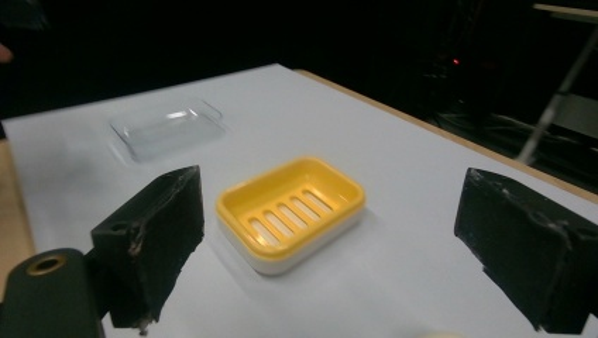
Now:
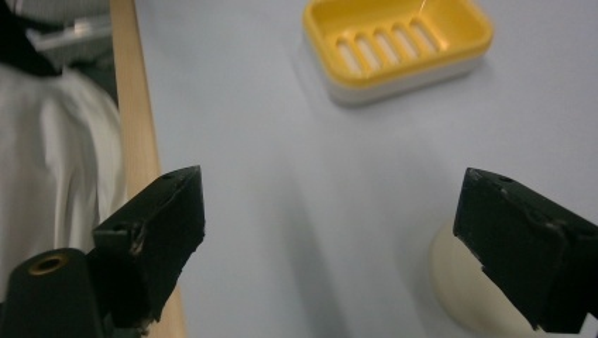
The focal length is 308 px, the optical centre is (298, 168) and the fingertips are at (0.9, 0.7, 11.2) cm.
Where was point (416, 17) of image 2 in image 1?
[305, 188]
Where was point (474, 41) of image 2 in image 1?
[356, 199]
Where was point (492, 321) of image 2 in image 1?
out of view
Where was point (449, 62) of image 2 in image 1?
[345, 217]
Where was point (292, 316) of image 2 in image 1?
out of view
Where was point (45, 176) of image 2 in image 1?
out of view
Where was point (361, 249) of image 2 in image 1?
out of view
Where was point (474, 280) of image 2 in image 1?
out of view
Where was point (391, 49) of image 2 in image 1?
[296, 217]
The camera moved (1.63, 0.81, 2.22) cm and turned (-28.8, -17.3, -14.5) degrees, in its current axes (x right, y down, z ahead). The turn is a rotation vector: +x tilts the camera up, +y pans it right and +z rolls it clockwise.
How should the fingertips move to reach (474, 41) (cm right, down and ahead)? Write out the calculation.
Same point in image 1: (356, 199)
Lens distortion: small, but the shift is too small to rely on once the turn is undone
Depth ≈ 22.1 cm
Right of the camera ≈ 12.8 cm
Down from the camera ≈ -9.2 cm
Offset = (right, down, depth) - fingertips = (12.8, -9.2, 22.1) - (0.9, 0.7, 11.2) = (11.9, -9.9, 10.9) cm
Between the fingers? no
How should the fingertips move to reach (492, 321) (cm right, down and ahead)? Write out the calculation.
Same point in image 1: out of view, so can't triangulate
Depth ≈ 17.6 cm
Right of the camera ≈ 11.3 cm
Down from the camera ≈ 8.9 cm
Offset = (right, down, depth) - fingertips = (11.3, 8.9, 17.6) - (0.9, 0.7, 11.2) = (10.4, 8.2, 6.4) cm
Between the fingers? no
